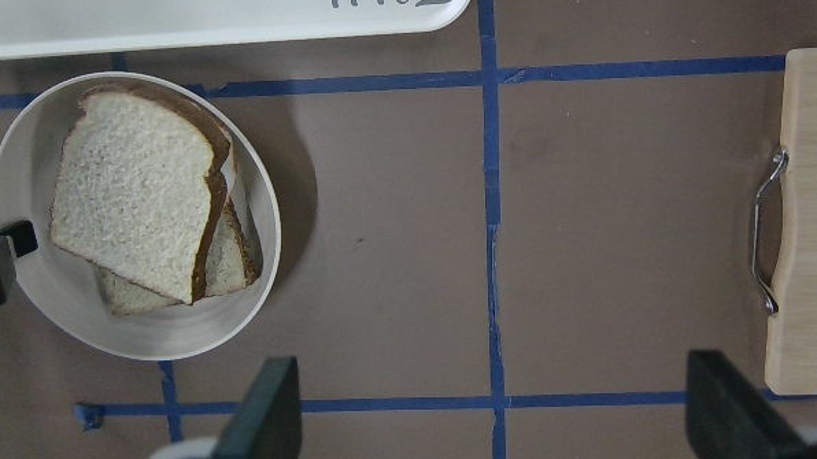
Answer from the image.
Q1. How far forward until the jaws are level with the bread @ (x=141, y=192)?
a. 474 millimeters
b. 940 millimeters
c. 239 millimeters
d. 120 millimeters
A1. c.

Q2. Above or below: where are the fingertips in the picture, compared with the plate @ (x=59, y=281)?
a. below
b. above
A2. a.

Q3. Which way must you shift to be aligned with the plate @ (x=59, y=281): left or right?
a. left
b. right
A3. a.

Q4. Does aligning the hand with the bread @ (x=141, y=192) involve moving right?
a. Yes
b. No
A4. b.

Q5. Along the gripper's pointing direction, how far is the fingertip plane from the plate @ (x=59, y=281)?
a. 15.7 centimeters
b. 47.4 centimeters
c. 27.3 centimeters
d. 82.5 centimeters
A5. c.

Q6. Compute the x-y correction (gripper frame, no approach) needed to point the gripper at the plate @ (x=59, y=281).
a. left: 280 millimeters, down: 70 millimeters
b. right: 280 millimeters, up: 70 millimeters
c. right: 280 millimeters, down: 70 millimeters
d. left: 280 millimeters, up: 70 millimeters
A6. a.

